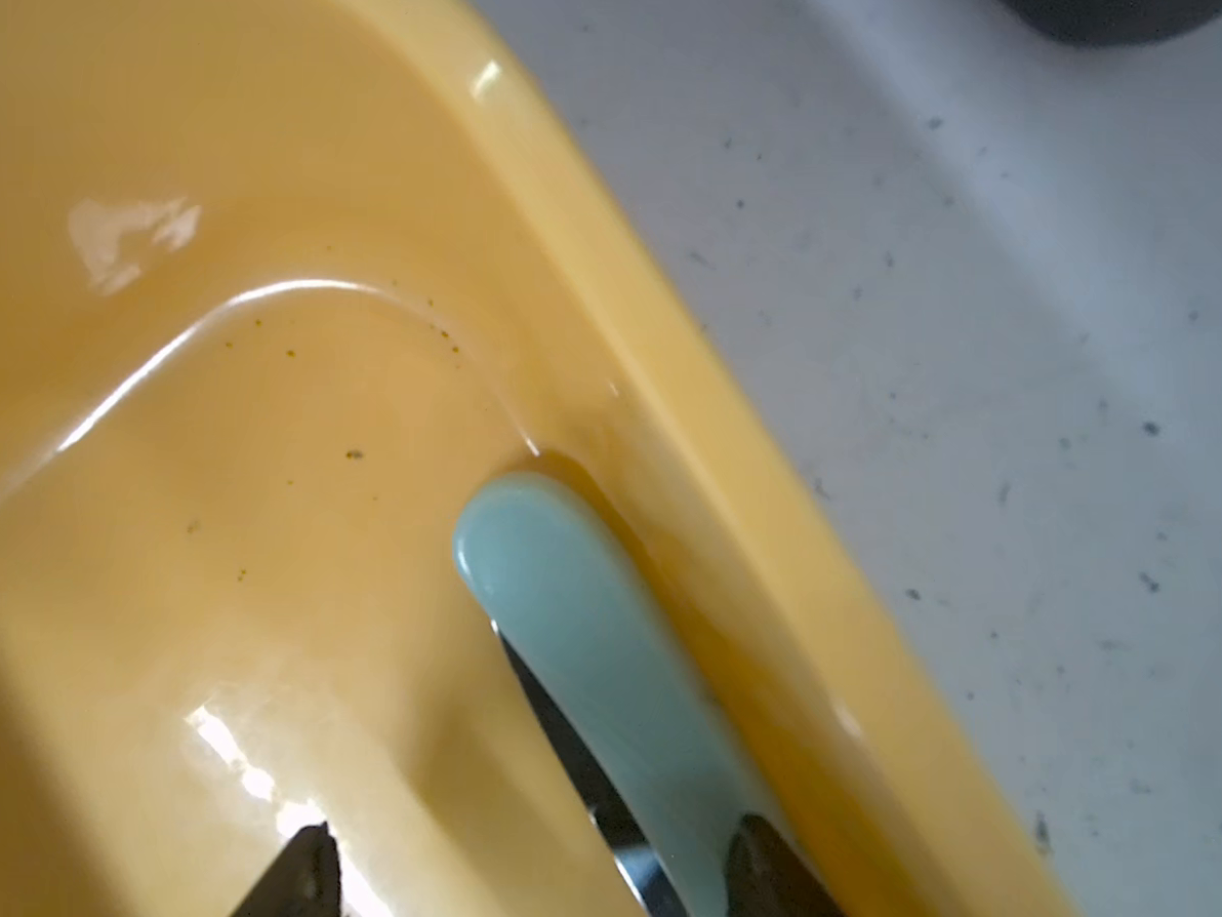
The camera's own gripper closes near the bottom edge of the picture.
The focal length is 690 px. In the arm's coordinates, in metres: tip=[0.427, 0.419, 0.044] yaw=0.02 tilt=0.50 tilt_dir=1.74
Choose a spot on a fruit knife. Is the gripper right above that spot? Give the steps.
Fruit knife: at (597, 656)
Spot straight below the gripper: (535, 809)
Gap right in the image ≈ 0.010 m
Gap up in the image ≈ 0.026 m
Image right, in the arm's axes = (cos(yaw), sin(yaw)) = (cos(0.02), sin(0.02)) = (1.000, 0.020)
Image up, in the arm's axes = (-sin(yaw), cos(yaw)) = (-0.020, 1.000)
Move = gap right * image right + gap up * image up = 0.010 * (1.000, 0.020) + 0.026 * (-0.020, 1.000) = (0.009, 0.026) m
New position = tip + move = (0.427, 0.419) + (0.009, 0.026) = (0.436, 0.445) m
Length of the move = sqrt(0.009^2 + 0.026^2) = 0.028 m
Lined up (within 0.02 m)? 0.028 >= 0.02, so no
